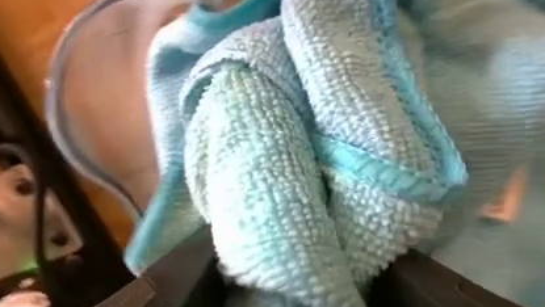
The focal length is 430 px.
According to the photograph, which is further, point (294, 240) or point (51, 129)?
point (51, 129)

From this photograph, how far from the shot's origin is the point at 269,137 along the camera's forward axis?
0.284 ft

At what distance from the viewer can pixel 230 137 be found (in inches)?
3.50

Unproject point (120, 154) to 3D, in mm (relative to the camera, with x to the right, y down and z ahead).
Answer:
(-76, 0, 208)

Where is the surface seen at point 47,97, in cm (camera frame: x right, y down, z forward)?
(-10.5, -2.6, 19.5)

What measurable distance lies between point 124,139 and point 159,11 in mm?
63

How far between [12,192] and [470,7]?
208mm

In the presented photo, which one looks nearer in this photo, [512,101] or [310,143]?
[310,143]

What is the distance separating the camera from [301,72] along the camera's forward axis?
93 millimetres

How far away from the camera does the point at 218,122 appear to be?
9.2cm

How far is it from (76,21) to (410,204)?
0.170m

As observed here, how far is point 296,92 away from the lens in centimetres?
9.3

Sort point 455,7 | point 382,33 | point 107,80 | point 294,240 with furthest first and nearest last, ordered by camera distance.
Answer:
point 107,80 > point 455,7 > point 382,33 > point 294,240

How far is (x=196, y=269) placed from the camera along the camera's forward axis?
7.6cm

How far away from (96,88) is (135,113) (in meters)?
0.021

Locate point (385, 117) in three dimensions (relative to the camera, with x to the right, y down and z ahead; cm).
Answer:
(2.3, -0.7, 8.7)

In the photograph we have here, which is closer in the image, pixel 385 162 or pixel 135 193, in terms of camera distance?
pixel 385 162

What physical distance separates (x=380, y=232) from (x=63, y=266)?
0.190m

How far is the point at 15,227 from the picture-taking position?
0.681ft

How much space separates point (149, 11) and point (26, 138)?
8.8cm

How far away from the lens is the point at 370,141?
8.6 centimetres

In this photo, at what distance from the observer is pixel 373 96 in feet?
0.293

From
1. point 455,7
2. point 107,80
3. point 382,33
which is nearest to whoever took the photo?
point 382,33
